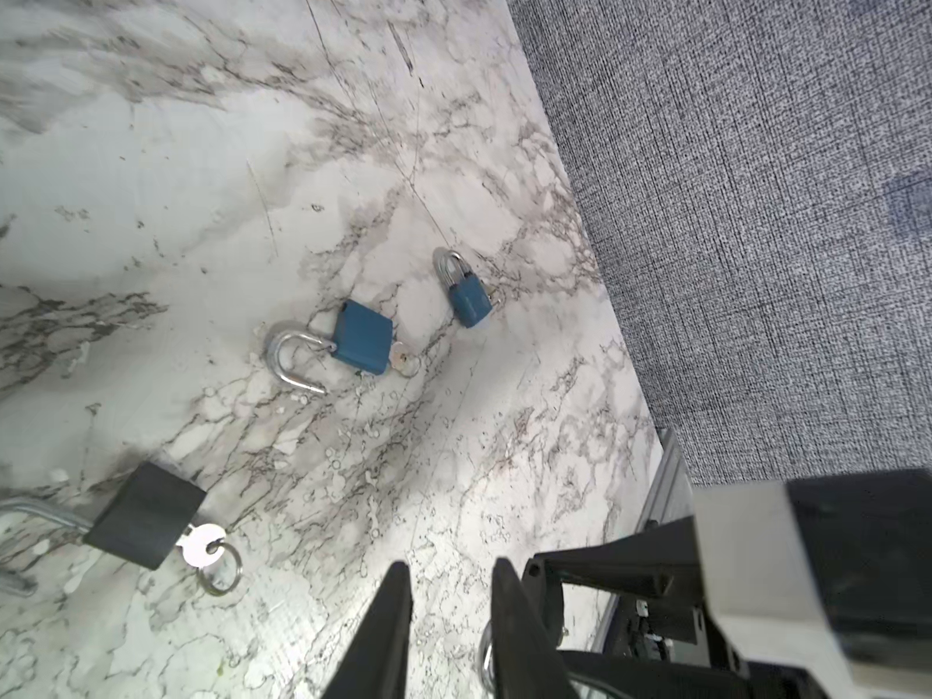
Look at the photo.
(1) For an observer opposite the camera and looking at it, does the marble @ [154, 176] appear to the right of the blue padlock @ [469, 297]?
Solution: yes
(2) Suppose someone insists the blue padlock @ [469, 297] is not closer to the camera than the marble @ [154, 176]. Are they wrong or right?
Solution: right
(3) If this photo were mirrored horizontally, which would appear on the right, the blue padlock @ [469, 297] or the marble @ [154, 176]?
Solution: the marble
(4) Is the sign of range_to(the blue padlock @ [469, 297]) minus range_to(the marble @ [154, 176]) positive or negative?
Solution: positive
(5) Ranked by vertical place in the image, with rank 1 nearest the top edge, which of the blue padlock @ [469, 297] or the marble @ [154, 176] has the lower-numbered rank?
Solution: the marble
